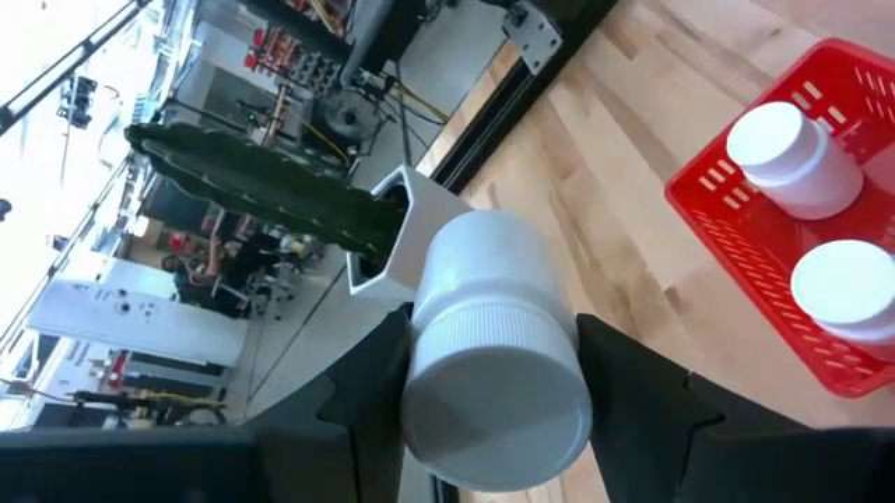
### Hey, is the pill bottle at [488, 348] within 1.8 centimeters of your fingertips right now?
Nope.

